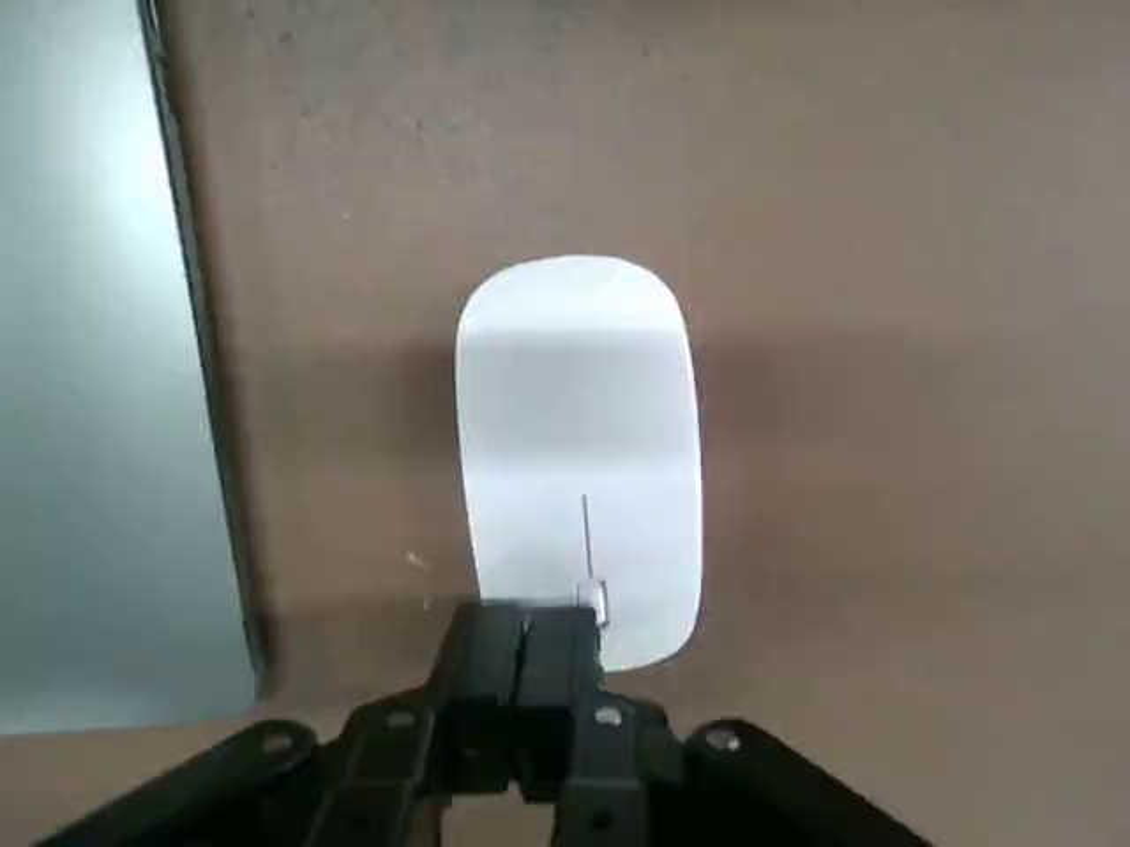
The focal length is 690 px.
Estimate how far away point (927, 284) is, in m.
0.177
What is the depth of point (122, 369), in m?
0.167
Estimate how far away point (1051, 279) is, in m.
0.178
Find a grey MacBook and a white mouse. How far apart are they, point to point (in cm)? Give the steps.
Grey MacBook: at (124, 625), depth ≈ 18.1 cm
White mouse: at (574, 374), depth ≈ 16.7 cm
Gap in the image plane ≈ 13.7 cm
Depth gap = 18.1 - 16.7 = 1.4 cm
Total distance = sqrt(gap in the image plane^2 + depth gap^2) = sqrt(13.7^2 + 1.4^2) = 13.8 cm
